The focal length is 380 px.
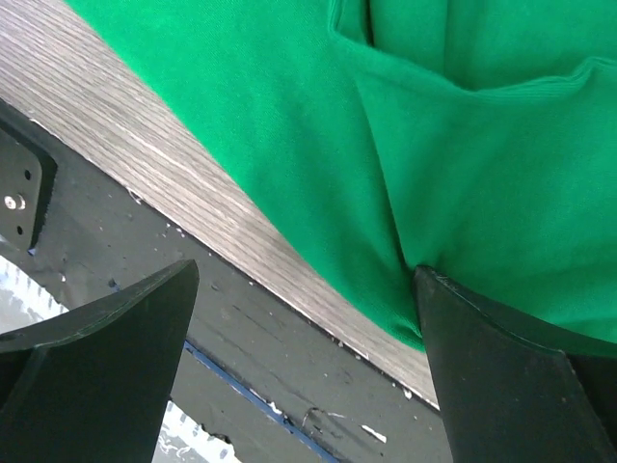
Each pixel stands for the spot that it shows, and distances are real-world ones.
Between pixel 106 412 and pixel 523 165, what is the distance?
142 millimetres

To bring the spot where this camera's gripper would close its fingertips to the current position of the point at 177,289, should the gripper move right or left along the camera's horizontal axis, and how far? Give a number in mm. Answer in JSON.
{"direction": "left", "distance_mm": 43}

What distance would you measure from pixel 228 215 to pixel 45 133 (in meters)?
0.13

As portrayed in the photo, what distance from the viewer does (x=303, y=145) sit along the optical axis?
154 mm

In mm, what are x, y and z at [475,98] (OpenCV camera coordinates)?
(55, -44, 125)

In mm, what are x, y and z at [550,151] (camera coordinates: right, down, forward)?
(80, -26, 124)

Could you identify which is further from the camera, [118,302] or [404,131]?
[404,131]

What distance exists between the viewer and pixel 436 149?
0.440ft

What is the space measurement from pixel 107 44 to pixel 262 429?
21.6 centimetres

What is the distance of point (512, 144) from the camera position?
0.420 ft

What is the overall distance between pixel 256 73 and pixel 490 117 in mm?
90

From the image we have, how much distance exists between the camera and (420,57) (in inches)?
5.09

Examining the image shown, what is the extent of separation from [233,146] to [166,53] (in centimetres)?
5.2

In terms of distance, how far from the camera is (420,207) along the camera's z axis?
0.460 feet

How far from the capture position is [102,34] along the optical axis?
0.17m

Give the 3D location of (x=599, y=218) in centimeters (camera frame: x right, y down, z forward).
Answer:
(9.6, -0.4, 12.4)

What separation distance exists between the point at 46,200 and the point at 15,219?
0.096ft

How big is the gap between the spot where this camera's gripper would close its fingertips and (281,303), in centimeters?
3.8

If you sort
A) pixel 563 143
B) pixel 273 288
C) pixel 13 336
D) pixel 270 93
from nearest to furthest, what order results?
pixel 13 336 → pixel 563 143 → pixel 270 93 → pixel 273 288

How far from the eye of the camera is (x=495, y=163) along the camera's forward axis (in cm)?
13.1

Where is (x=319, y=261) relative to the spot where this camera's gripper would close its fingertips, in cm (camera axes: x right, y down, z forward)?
(0.7, -0.5, 1.0)

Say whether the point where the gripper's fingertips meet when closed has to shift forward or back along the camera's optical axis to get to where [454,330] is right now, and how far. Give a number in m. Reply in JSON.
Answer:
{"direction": "back", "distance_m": 0.040}

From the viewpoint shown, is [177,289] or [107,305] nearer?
[107,305]

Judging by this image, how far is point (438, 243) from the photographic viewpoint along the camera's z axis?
0.14 m

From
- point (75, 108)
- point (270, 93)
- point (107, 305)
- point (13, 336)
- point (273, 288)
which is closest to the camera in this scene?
point (13, 336)

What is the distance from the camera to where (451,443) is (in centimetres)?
11.1

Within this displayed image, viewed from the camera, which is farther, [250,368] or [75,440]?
[250,368]
